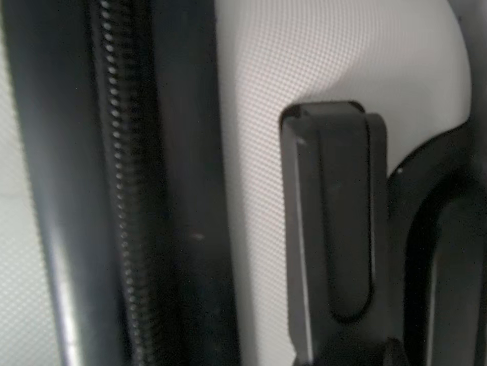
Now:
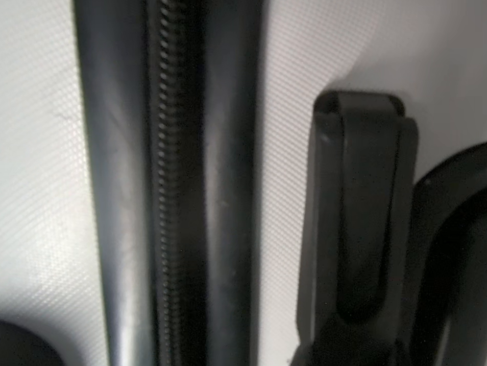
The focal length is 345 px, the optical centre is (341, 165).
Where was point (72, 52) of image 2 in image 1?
moved
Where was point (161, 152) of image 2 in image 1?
moved
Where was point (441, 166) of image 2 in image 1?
moved
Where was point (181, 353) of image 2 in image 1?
moved
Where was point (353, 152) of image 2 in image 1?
moved
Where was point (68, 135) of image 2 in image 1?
moved
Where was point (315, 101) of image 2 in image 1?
moved
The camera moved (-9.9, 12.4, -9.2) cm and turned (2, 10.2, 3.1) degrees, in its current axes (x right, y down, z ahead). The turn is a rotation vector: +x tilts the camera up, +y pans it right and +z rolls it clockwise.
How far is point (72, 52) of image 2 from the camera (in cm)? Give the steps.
Match in image 1: it moved, so can't triangulate
Estimated depth: about 7.3 cm
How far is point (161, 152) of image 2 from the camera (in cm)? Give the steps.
Match in image 1: it moved, so can't triangulate
Estimated depth: about 7.5 cm
